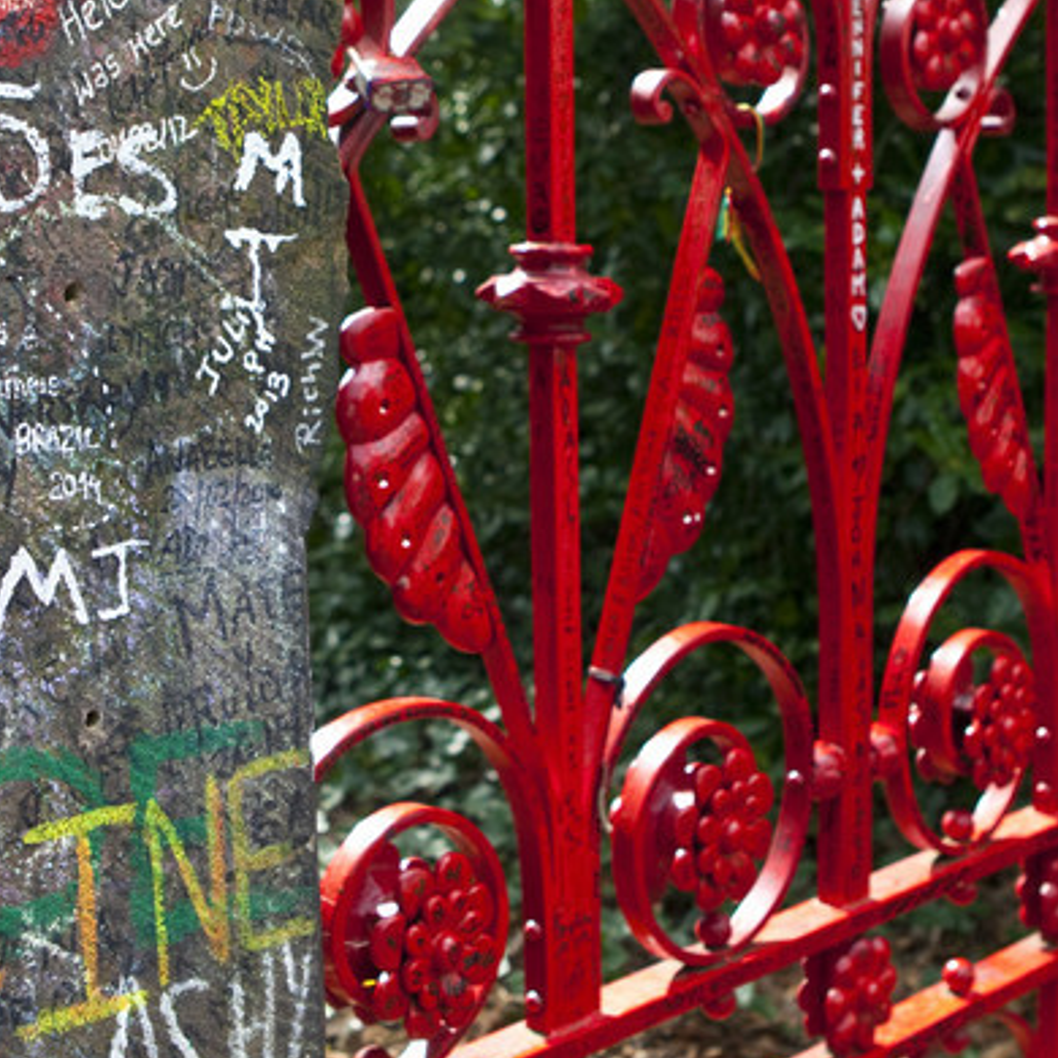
(1) Length of the flower rosette ornament seen at [706, 804]?
Solution: 1.0 feet.
(2) Could you estimate how far the flower rosette ornament seen at [706, 804] is from the camera?
Solution: 9.4 feet.
